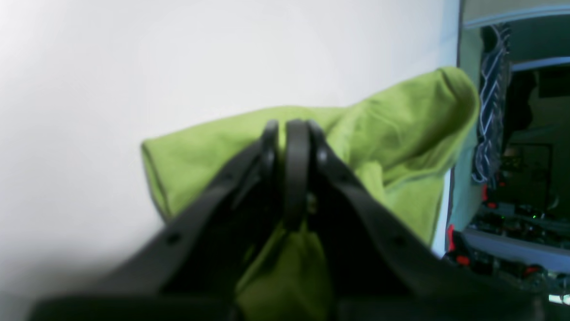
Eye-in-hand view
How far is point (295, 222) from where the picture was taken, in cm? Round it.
10
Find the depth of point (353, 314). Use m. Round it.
0.04
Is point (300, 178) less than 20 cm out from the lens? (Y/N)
Y.
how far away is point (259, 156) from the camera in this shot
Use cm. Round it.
10
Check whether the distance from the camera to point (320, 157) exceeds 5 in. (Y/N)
N.
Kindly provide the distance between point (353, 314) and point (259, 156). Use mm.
65
